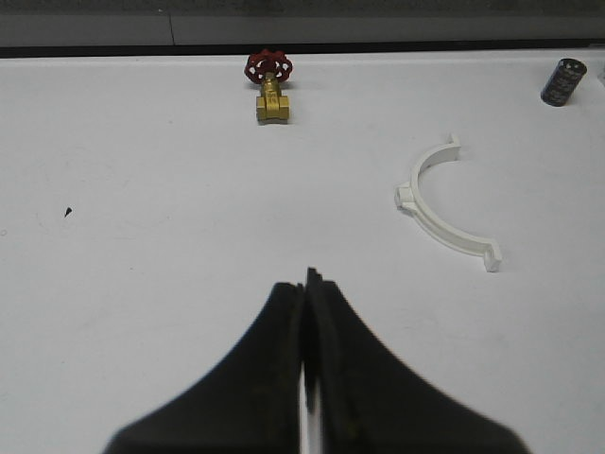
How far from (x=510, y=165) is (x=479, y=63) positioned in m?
0.173

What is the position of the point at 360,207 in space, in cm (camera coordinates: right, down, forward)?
(5.3, 0.1, 43.1)

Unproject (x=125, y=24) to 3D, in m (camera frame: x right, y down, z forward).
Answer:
(-0.202, -0.206, 0.530)

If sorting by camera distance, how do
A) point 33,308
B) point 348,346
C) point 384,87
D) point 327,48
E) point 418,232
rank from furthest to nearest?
point 327,48 → point 384,87 → point 418,232 → point 33,308 → point 348,346

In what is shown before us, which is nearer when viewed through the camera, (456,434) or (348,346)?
(456,434)

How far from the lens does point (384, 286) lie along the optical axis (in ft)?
1.251

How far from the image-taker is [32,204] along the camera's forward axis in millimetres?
411

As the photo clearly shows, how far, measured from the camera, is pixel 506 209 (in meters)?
0.438

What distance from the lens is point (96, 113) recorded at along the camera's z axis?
1.601 feet

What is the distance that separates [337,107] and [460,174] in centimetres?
15.2

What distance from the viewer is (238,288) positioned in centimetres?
37.3

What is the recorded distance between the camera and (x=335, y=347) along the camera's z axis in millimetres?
86

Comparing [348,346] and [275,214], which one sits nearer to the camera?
[348,346]

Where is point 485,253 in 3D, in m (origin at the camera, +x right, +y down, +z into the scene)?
(0.156, 0.040, 0.399)

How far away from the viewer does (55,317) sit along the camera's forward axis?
349 mm

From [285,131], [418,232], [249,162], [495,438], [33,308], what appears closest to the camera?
[495,438]

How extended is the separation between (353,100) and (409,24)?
13.3 centimetres

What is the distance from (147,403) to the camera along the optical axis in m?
0.316

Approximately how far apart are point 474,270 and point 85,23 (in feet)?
1.591

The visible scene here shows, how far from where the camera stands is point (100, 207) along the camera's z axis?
413 millimetres

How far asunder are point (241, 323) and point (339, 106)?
0.898 feet

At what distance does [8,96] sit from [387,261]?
0.427 m

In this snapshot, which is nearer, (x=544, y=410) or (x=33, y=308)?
(x=544, y=410)
